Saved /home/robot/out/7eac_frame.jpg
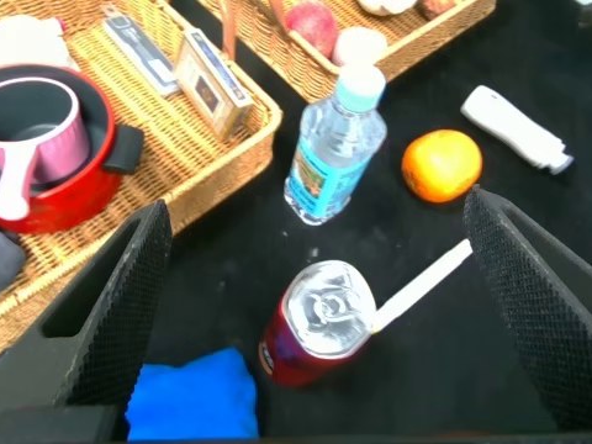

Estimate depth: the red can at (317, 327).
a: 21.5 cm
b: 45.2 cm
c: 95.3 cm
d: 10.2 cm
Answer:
a
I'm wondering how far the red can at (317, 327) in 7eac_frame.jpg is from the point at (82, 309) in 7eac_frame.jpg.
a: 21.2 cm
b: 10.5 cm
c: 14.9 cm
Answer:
c
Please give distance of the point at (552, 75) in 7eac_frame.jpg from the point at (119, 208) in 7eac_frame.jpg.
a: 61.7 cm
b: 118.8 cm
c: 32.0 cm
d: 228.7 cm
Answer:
a
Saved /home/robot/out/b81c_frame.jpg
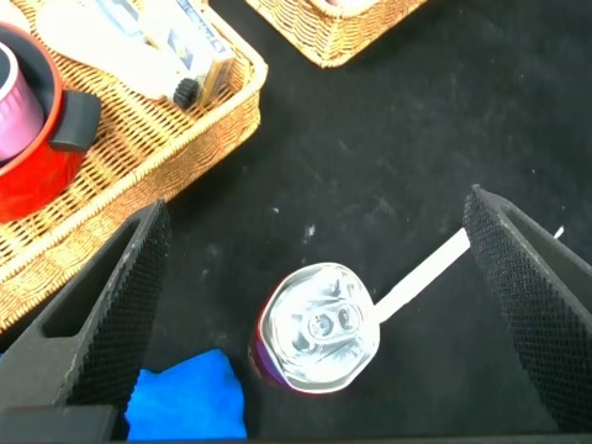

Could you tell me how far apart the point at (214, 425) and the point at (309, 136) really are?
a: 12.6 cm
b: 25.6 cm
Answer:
b
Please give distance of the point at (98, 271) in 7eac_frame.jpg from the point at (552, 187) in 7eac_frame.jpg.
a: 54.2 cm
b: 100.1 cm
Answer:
a
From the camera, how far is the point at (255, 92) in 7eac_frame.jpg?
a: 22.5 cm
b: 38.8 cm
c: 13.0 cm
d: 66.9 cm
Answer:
b
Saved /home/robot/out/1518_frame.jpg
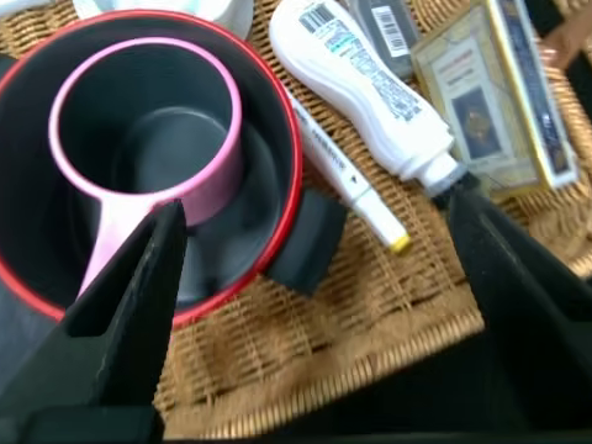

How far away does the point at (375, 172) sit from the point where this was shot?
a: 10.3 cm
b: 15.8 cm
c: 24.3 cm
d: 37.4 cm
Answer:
c
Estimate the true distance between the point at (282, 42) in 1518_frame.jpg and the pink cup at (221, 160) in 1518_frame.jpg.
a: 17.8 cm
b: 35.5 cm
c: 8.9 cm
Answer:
c
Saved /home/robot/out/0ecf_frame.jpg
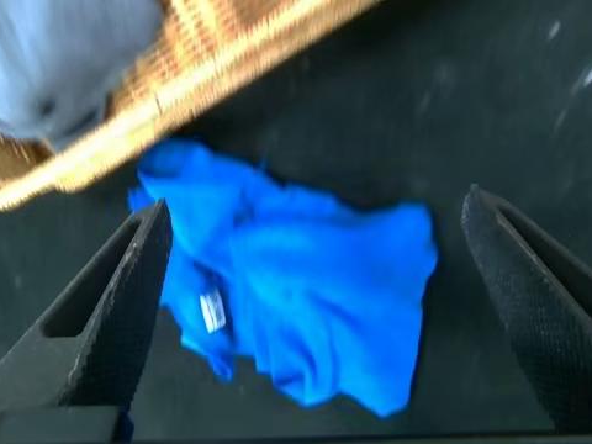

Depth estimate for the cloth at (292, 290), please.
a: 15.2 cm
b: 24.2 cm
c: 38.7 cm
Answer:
b
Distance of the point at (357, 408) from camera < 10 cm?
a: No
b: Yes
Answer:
a
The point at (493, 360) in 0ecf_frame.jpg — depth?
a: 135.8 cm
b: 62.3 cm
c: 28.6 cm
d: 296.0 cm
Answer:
c
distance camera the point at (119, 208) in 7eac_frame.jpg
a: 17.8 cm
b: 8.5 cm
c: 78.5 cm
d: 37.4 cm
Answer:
d
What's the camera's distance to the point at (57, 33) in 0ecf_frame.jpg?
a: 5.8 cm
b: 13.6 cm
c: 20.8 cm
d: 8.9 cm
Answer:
c
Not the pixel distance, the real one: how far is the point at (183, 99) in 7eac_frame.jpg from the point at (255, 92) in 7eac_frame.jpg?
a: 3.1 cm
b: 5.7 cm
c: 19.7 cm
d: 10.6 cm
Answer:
d
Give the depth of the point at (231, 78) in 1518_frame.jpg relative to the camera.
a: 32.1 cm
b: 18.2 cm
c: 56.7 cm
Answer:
b
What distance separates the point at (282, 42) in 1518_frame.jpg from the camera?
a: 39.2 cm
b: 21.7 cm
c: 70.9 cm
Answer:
b
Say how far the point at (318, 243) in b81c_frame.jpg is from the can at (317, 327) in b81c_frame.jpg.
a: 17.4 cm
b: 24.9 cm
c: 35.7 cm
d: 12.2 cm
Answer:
a
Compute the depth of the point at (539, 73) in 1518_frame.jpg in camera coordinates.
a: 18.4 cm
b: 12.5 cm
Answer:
a
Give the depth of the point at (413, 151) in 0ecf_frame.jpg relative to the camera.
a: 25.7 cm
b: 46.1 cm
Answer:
a
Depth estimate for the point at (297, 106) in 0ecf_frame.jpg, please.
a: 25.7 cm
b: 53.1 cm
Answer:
a
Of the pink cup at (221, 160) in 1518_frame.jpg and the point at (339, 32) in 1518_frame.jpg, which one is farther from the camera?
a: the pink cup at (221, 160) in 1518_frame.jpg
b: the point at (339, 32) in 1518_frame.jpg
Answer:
b
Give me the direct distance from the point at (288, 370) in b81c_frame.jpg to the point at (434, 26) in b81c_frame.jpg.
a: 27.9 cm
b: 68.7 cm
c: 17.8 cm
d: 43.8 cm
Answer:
d
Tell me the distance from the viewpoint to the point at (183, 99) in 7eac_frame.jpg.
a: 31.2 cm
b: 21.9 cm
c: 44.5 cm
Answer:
c
